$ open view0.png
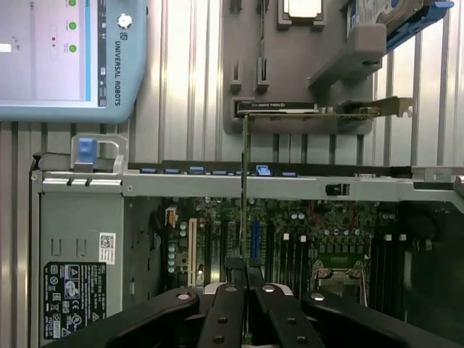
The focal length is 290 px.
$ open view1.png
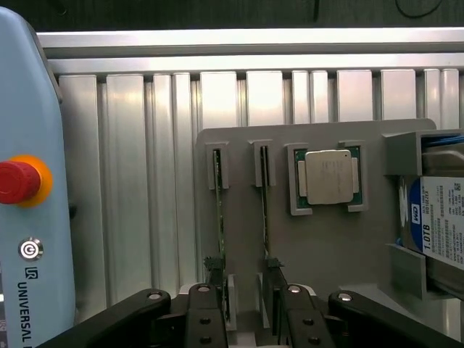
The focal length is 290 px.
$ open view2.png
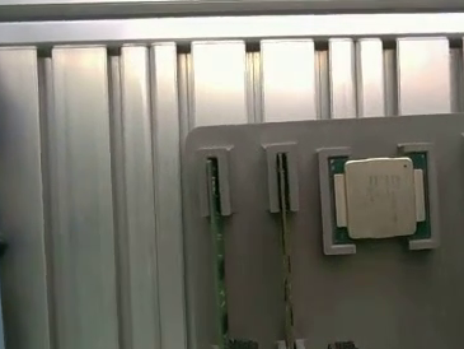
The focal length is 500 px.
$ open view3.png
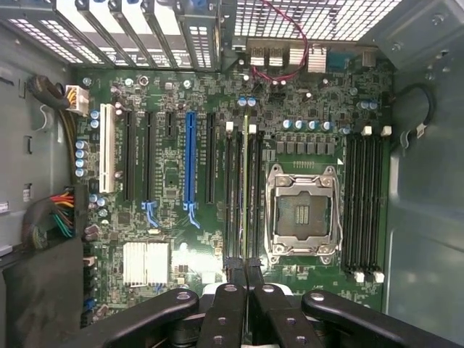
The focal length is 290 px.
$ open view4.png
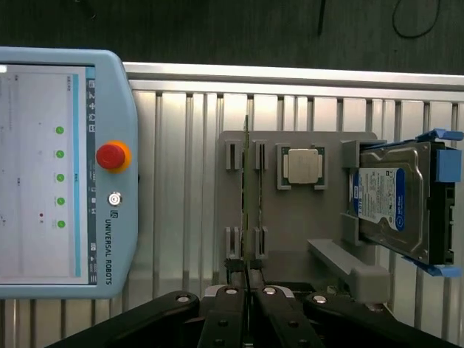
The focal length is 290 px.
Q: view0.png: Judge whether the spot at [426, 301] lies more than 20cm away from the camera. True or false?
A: true
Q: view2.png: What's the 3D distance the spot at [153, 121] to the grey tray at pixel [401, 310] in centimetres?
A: 18.0
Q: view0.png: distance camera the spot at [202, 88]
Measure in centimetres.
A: 39.3
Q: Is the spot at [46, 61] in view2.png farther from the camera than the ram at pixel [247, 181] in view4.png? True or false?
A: false
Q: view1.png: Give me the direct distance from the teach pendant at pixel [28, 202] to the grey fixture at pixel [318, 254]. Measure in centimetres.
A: 22.8
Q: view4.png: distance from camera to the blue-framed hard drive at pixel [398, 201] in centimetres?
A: 27.1
